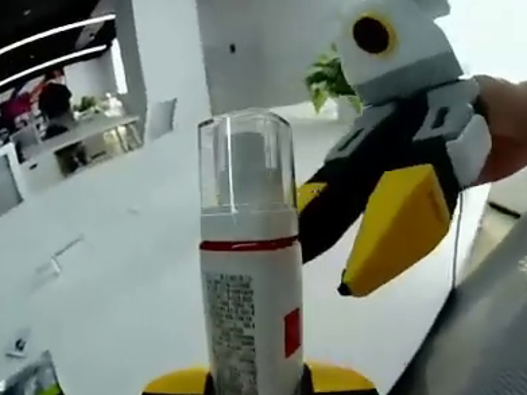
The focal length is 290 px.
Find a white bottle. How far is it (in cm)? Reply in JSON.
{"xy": [250, 246], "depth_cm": 7.7}
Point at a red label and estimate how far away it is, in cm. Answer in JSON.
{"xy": [291, 320], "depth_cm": 8.3}
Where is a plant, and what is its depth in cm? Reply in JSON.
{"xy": [325, 80], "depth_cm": 97.9}
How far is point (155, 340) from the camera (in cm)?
30.7
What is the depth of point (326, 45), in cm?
228.8
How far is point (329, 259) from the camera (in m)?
0.40
